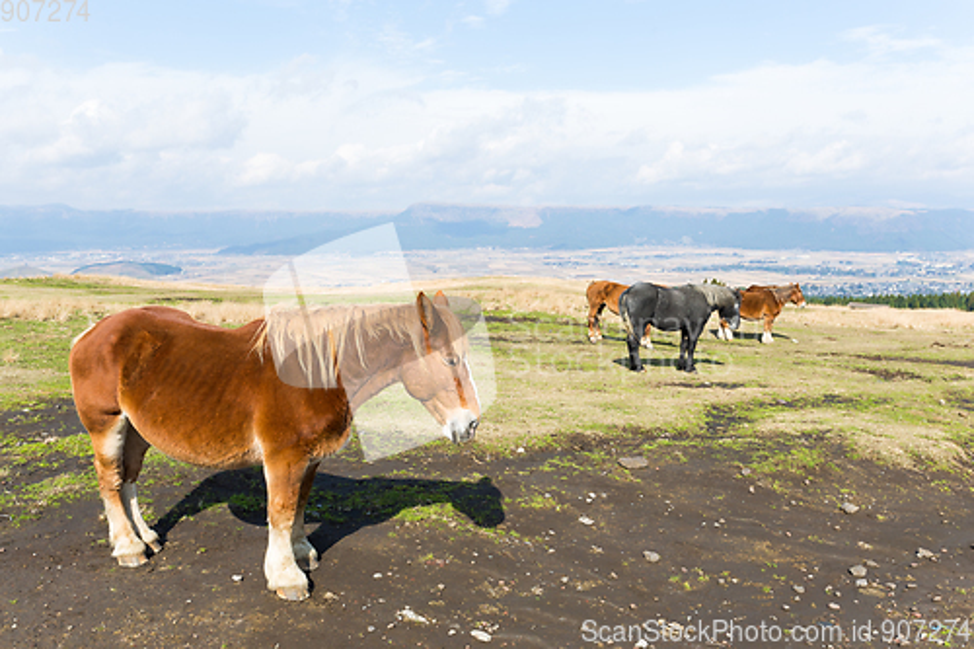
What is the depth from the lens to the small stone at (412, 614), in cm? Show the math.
Opposite edges: (396, 614), (427, 618)
Actual size across the view ~ 27.2 cm
Apparent size = sqrt((427 - 396)**2 + (618 - 614)**2) = 31 px
Focal length ~ 540 px
Distance from the camera = focal length * actual size / apparent size = 540 * 27.2 / 31 = 473.8 cm
